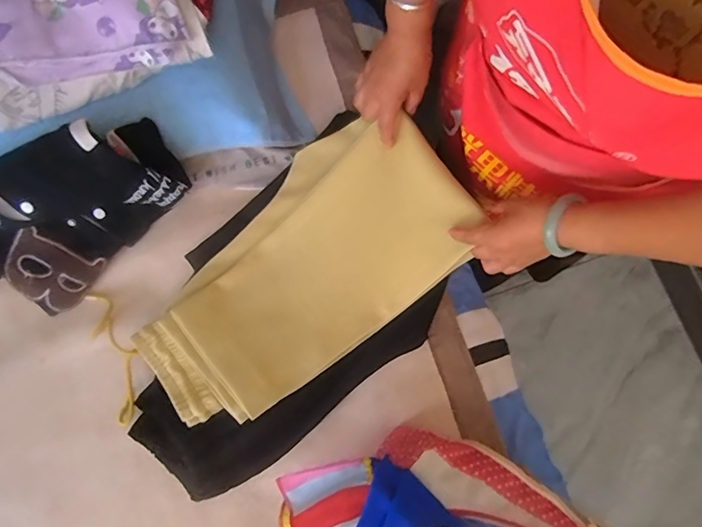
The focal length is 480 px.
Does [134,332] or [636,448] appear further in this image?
[636,448]

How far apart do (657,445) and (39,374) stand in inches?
52.07

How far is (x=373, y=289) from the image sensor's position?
655 millimetres

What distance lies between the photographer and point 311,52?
796 millimetres

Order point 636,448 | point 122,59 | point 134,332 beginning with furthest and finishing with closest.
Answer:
point 636,448
point 134,332
point 122,59

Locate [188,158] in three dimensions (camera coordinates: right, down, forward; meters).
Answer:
(-0.247, -0.159, 0.721)

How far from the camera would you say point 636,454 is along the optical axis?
119.9cm

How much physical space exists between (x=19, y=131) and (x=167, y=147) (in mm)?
201

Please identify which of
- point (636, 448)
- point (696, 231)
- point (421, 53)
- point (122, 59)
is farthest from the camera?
point (636, 448)

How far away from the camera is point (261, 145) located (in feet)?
2.363

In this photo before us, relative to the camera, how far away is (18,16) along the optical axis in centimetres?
57.2

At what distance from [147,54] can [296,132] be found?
0.238 meters

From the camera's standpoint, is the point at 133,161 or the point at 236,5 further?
the point at 236,5

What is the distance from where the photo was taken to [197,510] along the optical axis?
662mm

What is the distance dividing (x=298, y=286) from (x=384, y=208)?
0.515 ft

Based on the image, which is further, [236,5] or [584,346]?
[584,346]

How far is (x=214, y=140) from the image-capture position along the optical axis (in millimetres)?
701

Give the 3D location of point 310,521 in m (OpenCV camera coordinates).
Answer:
(-0.044, 0.271, 0.507)

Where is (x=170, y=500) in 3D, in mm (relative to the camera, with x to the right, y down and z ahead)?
(-253, 331, 663)

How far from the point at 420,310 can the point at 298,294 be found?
17.6cm

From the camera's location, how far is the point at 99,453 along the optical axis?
0.668 meters

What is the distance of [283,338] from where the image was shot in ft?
2.113

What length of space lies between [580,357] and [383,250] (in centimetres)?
78.1
